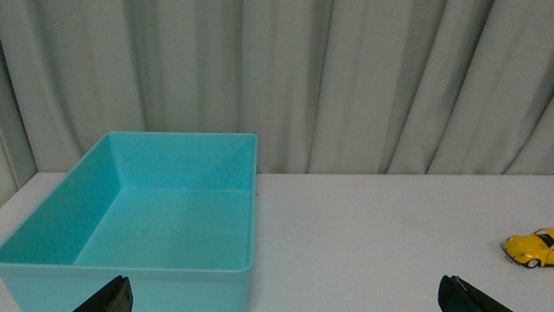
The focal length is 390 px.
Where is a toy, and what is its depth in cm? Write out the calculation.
Position in the image: (531, 247)
Edge pixels: (527, 234), (527, 267)
Span in pixels = 267 - 234 = 33 px
Real span ~ 4.2 cm
Distance = focal length * real span / span in pixels = 390 * 4.2 / 33 = 49.6 cm
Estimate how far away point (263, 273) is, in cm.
47.6
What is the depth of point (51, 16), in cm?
51.1
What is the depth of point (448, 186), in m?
0.704
